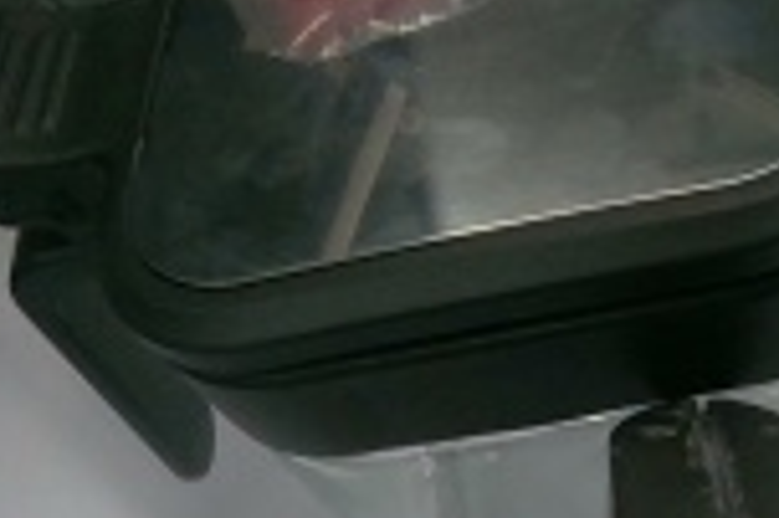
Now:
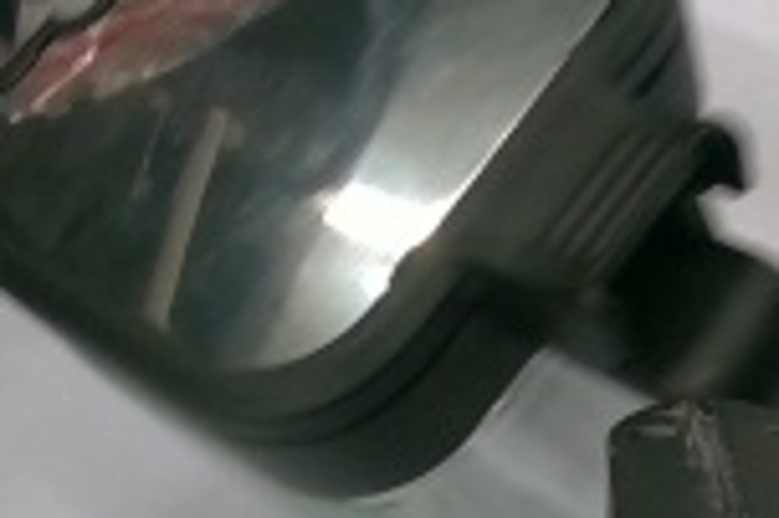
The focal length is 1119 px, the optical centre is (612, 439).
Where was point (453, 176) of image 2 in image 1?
moved
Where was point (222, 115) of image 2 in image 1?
moved
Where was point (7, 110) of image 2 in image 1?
moved
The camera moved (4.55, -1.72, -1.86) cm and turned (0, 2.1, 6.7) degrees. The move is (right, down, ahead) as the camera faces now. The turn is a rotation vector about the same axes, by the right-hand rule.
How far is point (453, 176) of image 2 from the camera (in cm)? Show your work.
In image 1: it moved, so can't triangulate
Depth ≈ 11.6 cm
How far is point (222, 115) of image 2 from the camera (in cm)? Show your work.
In image 1: it moved, so can't triangulate
Depth ≈ 12.8 cm
